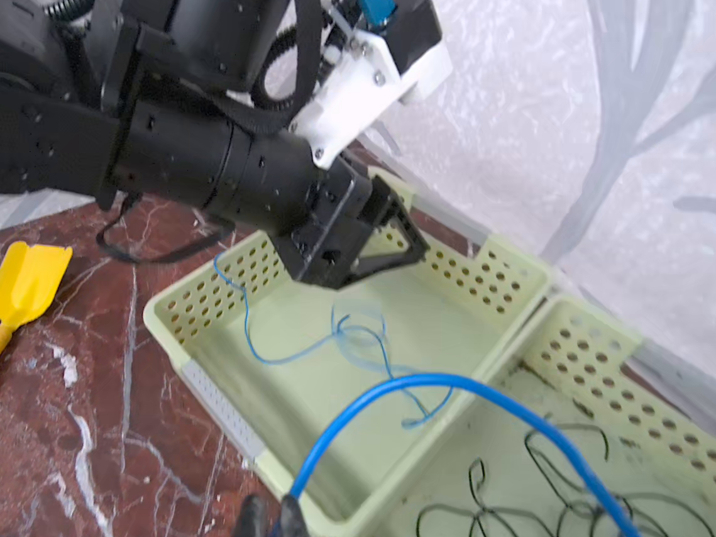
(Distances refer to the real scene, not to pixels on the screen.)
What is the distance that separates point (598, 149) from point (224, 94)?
404 mm

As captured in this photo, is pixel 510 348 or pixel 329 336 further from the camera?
pixel 329 336

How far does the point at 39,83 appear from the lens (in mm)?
129

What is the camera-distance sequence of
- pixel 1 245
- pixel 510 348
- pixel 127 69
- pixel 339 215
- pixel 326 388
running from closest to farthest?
1. pixel 127 69
2. pixel 339 215
3. pixel 510 348
4. pixel 326 388
5. pixel 1 245

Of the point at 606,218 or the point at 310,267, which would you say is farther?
the point at 606,218

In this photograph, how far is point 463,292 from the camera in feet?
1.530

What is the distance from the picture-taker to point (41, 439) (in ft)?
0.982

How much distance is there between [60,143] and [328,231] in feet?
0.429

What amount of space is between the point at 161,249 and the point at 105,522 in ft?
0.875

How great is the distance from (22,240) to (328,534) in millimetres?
448

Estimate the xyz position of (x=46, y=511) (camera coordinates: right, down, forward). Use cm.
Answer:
(-23.0, 16.9, 27.1)

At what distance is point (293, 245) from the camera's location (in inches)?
9.51

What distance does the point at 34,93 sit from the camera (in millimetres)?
127

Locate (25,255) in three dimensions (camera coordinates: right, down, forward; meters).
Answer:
(-0.354, -0.013, 0.389)

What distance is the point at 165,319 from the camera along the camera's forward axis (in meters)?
0.325

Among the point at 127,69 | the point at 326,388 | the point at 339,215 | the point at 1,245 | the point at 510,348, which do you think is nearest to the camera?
the point at 127,69

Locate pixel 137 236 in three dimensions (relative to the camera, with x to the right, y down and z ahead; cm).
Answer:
(-26.2, -3.6, 46.1)

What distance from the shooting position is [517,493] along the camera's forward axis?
0.359 metres

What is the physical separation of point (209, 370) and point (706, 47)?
46.3 centimetres

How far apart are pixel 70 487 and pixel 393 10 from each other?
1.207ft

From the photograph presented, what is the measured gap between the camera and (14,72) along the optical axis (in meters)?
0.123

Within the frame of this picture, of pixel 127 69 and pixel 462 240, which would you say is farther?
pixel 462 240

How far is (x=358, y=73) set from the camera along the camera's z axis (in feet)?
0.738
